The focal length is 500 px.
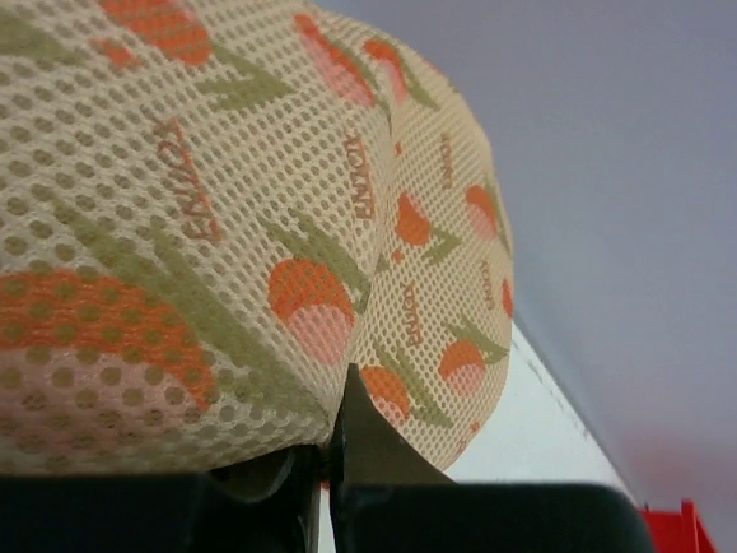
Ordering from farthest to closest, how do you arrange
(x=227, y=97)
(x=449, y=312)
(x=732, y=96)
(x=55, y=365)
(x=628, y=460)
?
1. (x=628, y=460)
2. (x=732, y=96)
3. (x=449, y=312)
4. (x=227, y=97)
5. (x=55, y=365)

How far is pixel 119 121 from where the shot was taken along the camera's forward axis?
0.08m

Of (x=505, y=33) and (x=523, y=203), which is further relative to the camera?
(x=523, y=203)

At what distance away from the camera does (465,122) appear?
0.18m

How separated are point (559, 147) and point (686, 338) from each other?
0.23 m

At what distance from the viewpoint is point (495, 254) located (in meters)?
0.19

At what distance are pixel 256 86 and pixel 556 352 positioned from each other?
0.43 meters

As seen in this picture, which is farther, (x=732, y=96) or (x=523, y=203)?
(x=523, y=203)

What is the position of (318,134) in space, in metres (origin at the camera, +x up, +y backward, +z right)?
(0.030, -0.107, -0.011)

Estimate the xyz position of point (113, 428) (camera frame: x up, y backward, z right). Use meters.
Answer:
(-0.020, -0.064, -0.033)

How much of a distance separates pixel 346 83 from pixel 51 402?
0.301 feet

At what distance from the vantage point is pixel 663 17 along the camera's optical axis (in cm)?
22.5

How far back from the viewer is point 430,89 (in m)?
0.17

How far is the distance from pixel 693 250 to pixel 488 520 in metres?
0.37

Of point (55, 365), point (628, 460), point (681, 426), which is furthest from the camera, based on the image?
point (628, 460)

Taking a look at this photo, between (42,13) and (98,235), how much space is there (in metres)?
0.04

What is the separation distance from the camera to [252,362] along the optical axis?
7.7 centimetres

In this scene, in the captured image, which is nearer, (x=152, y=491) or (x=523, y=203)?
(x=152, y=491)

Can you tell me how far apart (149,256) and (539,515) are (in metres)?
0.06

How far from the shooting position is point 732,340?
1.296 feet

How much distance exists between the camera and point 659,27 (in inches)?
9.00

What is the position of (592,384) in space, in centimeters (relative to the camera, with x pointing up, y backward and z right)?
(-11.1, -50.8, 23.1)

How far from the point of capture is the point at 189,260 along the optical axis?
0.248ft
